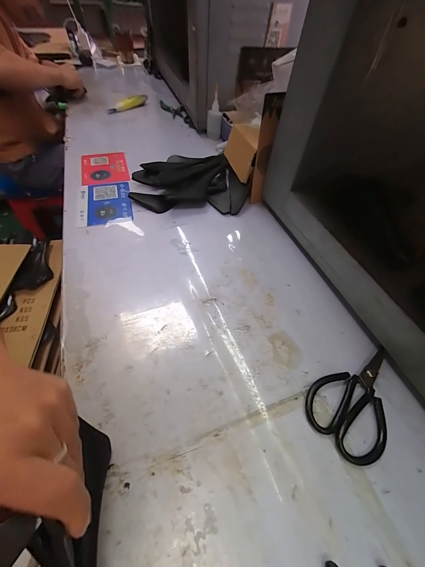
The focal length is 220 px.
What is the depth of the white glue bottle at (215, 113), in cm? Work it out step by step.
Edge pixels: (216, 85), (212, 140)
Actual span ~ 17.6 cm
Apparent span = sqrt((216 - 212)**2 + (140 - 85)**2) = 55 px
Distance from the camera = focal length * actual span / apparent span = 220 * 17.6 / 55 = 70.4 cm
